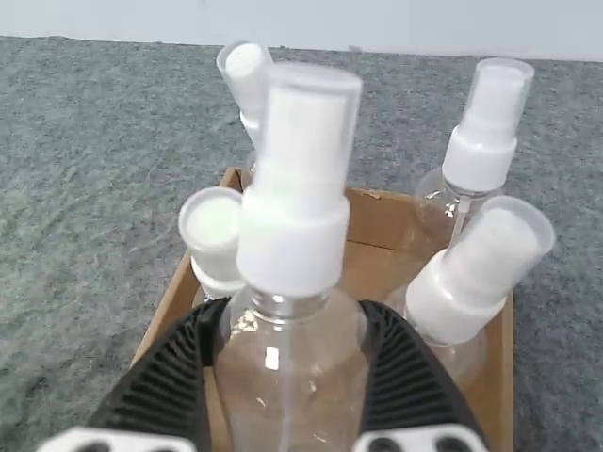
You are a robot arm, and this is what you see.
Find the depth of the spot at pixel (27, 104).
Approx. 38.7cm

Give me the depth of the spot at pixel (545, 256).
Approx. 27.6cm

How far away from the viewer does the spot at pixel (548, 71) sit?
Approx. 41.5cm

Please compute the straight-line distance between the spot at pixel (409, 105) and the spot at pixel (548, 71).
Approx. 15.4cm

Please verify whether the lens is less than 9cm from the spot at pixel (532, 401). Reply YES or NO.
NO

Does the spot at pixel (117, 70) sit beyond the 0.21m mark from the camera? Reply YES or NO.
YES

